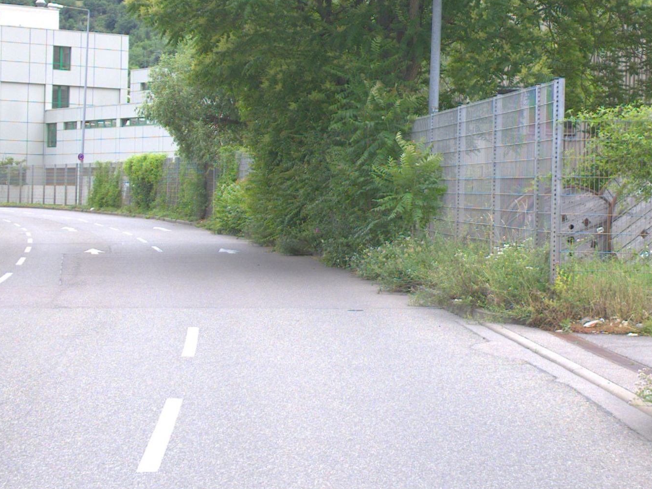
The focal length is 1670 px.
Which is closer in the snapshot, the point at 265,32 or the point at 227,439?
the point at 227,439

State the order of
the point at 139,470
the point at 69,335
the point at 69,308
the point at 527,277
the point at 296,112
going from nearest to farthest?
1. the point at 139,470
2. the point at 69,335
3. the point at 527,277
4. the point at 69,308
5. the point at 296,112

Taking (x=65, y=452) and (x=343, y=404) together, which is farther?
(x=343, y=404)

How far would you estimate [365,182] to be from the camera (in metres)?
28.6

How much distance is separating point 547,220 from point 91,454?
9844 mm

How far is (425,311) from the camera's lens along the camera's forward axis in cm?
2124

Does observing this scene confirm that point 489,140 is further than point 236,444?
Yes

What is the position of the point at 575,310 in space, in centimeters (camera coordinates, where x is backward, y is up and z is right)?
(-1766, -70, 265)

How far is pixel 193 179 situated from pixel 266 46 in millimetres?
40631

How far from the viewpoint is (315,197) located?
1369 inches

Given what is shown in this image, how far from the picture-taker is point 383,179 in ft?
92.4

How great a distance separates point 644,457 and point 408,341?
7413mm

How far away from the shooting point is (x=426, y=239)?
88.4ft

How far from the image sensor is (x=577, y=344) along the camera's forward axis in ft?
54.6

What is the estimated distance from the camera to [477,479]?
9.03 m

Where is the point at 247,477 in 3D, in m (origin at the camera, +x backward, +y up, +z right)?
(-9.08, -1.26, -0.42)

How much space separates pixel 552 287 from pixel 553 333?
0.52 m

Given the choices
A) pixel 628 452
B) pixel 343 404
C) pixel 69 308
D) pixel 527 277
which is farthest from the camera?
pixel 69 308

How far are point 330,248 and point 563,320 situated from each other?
17759 millimetres

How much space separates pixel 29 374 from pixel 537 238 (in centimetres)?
751

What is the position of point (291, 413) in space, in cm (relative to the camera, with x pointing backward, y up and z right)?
(-1159, -116, -24)

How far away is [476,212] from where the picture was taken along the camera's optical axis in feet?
77.4

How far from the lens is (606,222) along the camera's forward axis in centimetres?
2122
